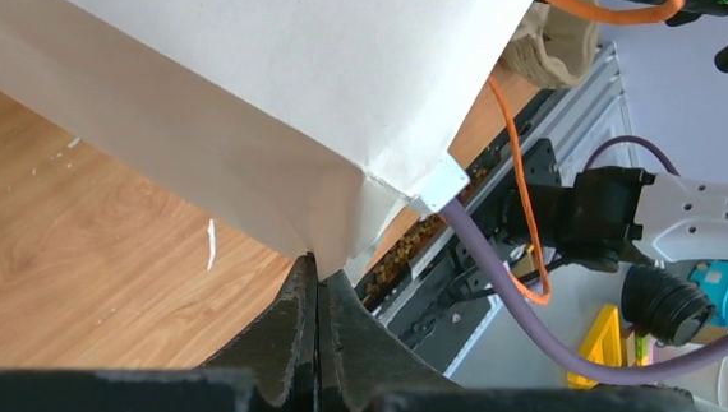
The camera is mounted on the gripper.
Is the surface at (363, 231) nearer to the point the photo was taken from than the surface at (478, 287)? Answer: Yes.
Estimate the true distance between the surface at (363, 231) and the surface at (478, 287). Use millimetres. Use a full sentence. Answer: The surface at (478, 287) lies at a distance from the surface at (363, 231) of about 456 mm.
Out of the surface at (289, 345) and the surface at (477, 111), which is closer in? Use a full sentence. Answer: Between the surface at (289, 345) and the surface at (477, 111), the one closer to the camera is the surface at (289, 345).
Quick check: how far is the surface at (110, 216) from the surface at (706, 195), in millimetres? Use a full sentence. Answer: The real-world distance between the surface at (110, 216) and the surface at (706, 195) is approximately 432 mm.
